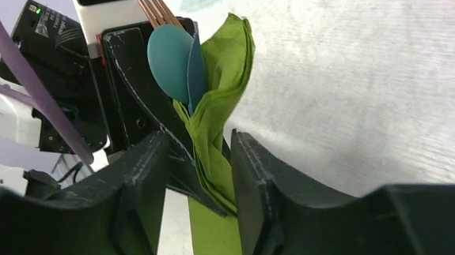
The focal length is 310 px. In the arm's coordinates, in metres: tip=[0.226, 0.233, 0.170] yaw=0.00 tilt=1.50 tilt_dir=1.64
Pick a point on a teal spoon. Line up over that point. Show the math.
Teal spoon: at (168, 44)
Spot straight below the gripper: (207, 139)
Offset right in the picture ≈ 0.001 m
Offset up in the picture ≈ 0.046 m
Picture right, in the arm's axes = (cos(yaw), sin(yaw)) = (cos(0.00), sin(0.00)) = (1.000, 0.000)
Picture up, in the arm's axes = (-sin(yaw), cos(yaw)) = (0.000, 1.000)
Move = offset right * picture right + offset up * picture up = 0.001 * (1.000, 0.000) + 0.046 * (0.000, 1.000) = (0.001, 0.046) m
New position = tip + move = (0.226, 0.233) + (0.001, 0.046) = (0.227, 0.279) m
Length of the move = sqrt(0.001^2 + 0.046^2) = 0.046 m
Lined up before moving (within 0.02 m)? 0.046 >= 0.02, so no
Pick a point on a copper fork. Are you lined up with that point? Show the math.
Copper fork: at (157, 10)
Spot straight below the gripper: (207, 139)
Offset right in the picture ≈ -0.014 m
Offset up in the picture ≈ 0.085 m
Picture right, in the arm's axes = (cos(yaw), sin(yaw)) = (cos(0.00), sin(0.00)) = (1.000, 0.000)
Picture up, in the arm's axes = (-sin(yaw), cos(yaw)) = (0.000, 1.000)
Move = offset right * picture right + offset up * picture up = -0.014 * (1.000, 0.000) + 0.085 * (0.000, 1.000) = (-0.014, 0.085) m
New position = tip + move = (0.226, 0.233) + (-0.014, 0.085) = (0.212, 0.318) m
Length of the move = sqrt((-0.014)^2 + 0.085^2) = 0.086 m
Lined up (within 0.02 m)? 0.086 >= 0.02, so no
